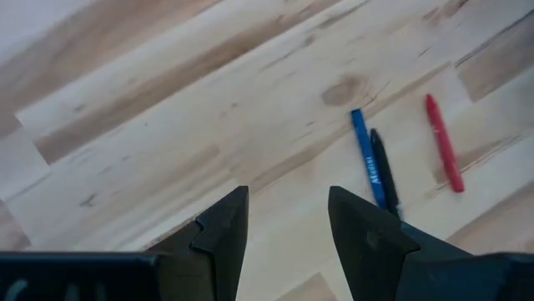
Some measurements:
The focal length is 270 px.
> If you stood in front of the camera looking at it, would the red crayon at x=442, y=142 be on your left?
Yes.
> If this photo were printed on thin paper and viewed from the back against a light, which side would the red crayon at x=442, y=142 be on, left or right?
Left.
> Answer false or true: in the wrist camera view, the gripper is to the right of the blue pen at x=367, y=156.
False.
